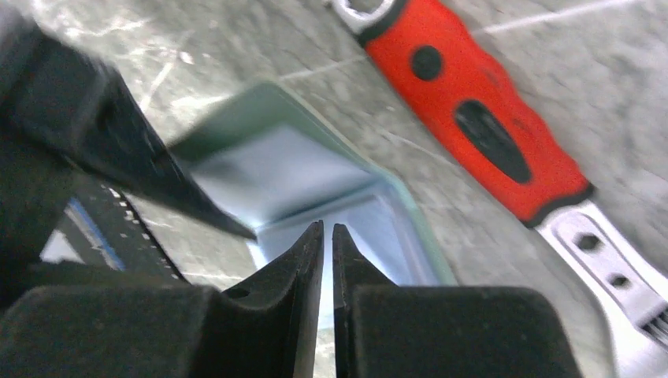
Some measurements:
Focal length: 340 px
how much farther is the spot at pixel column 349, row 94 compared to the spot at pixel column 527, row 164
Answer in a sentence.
Seen from the camera, the spot at pixel column 349, row 94 lies further off than the spot at pixel column 527, row 164 by about 1.4in.
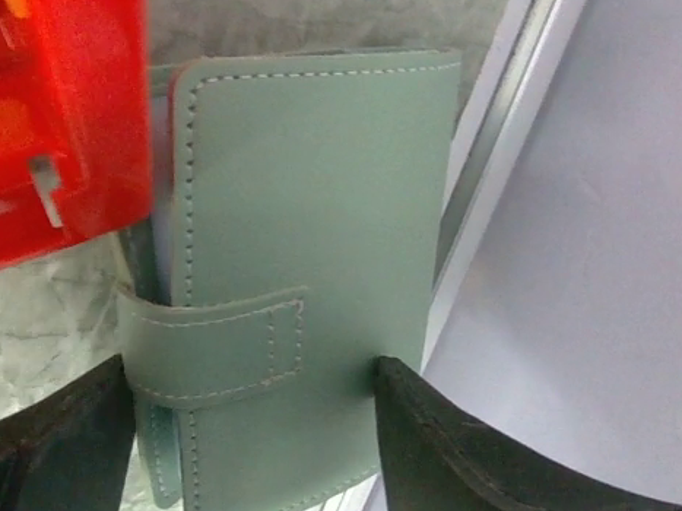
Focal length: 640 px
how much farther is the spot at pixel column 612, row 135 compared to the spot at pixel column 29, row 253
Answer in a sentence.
Seen from the camera, the spot at pixel column 612, row 135 lies further off than the spot at pixel column 29, row 253 by about 3.9in.
